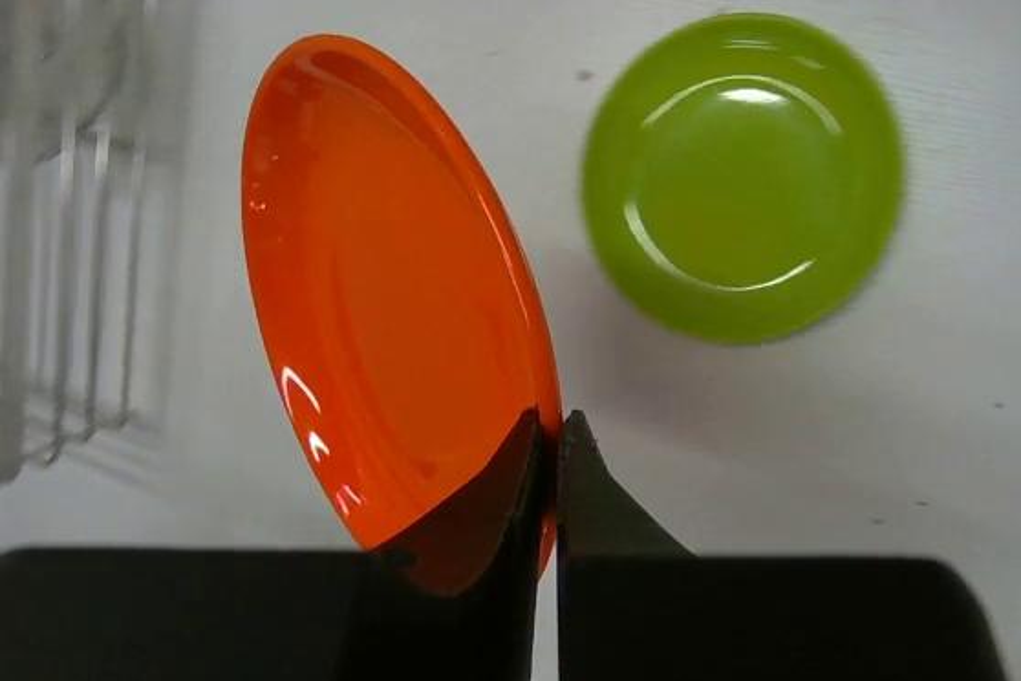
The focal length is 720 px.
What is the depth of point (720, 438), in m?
0.37
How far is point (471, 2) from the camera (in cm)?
39.0
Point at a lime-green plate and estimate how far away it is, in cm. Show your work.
Pixel: (741, 172)
Edge pixels: (742, 13), (742, 343)
Apparent size = 343 - 13 = 330 px
True size ≈ 15.4 cm
Distance = focal length * true size / apparent size = 720 * 15.4 / 330 = 33.6 cm
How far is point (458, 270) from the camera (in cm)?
18.7
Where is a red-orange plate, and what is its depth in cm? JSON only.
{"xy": [394, 291], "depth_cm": 20.6}
